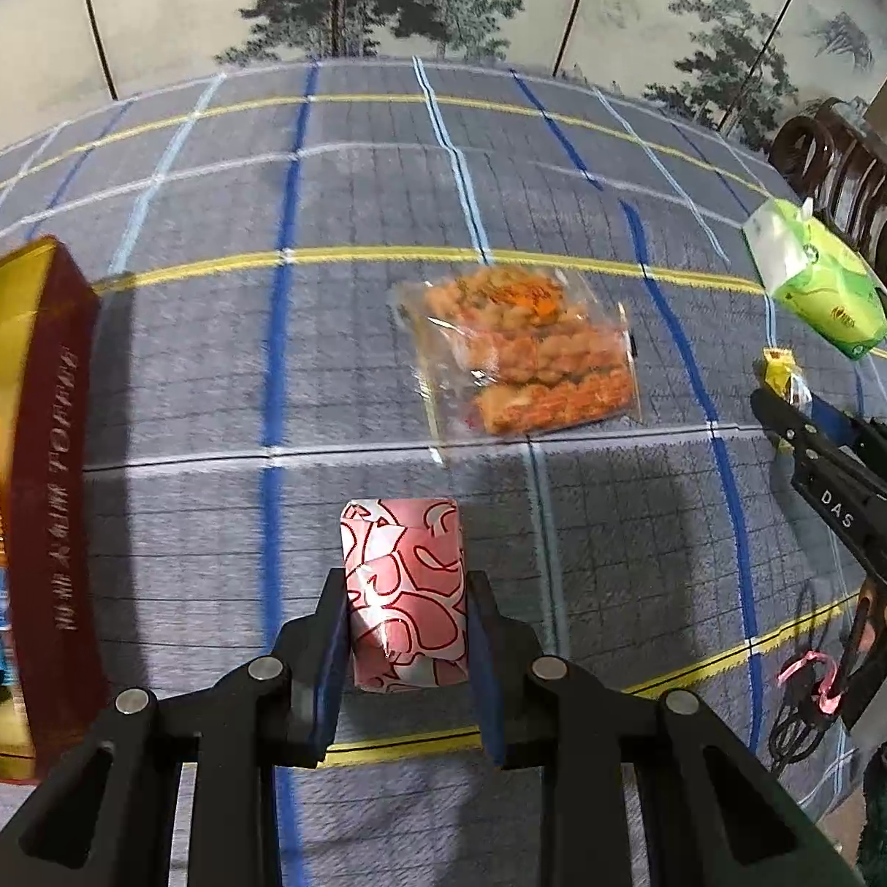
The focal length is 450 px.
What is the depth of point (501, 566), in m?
0.163
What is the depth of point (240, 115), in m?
0.268
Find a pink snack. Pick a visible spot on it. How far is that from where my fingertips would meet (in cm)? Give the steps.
Where the fingertips would meet: at (407, 585), depth ≈ 13.1 cm
Pink snack: at (400, 547), depth ≈ 11.0 cm
Ahead = object depth - fingertip depth = 11.0 - 13.1 = -2.1 cm
Right of the fingertips ≈ -0.2 cm
Down from the fingertips ≈ -1.5 cm
Distance = √(ahead² + right² + down²) = √((-2.1)² + (-0.2)² + (-1.5)²) = 2.6 cm
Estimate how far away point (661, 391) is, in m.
0.197
